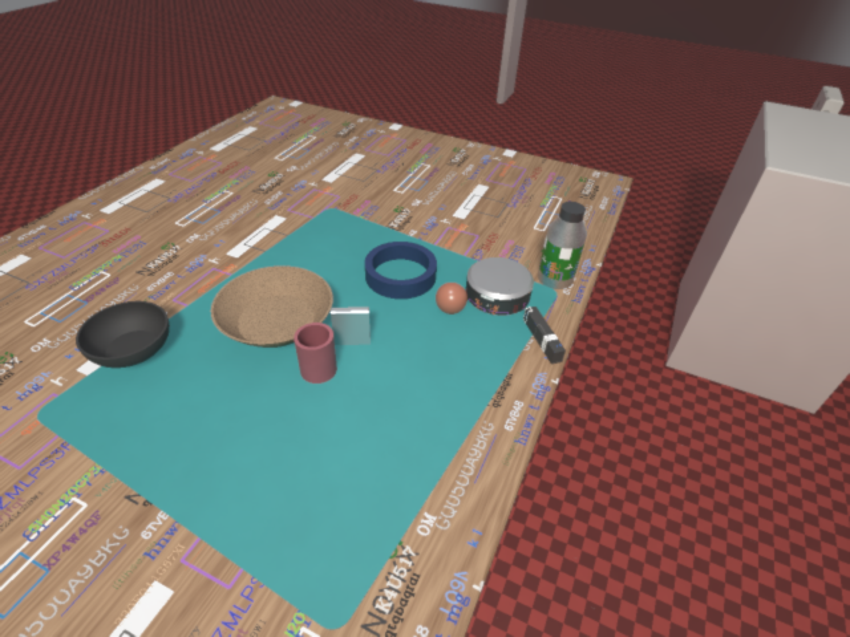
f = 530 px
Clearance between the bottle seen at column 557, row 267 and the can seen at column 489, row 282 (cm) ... 2.7 cm
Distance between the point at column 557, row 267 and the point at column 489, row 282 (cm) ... 9.8 cm
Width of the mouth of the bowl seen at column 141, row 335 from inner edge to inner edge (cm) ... 8.7 cm
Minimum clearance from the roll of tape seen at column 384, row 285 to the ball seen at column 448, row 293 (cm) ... 2.5 cm
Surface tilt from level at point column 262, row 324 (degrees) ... 0 degrees
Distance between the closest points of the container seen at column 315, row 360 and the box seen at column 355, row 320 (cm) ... 2.0 cm
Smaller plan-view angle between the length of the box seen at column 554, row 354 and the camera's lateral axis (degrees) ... 73 degrees
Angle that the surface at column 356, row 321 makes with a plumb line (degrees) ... 0 degrees
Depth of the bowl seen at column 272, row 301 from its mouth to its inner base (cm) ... 2.8 cm
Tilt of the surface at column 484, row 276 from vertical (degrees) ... 90 degrees
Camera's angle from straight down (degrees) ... 47 degrees
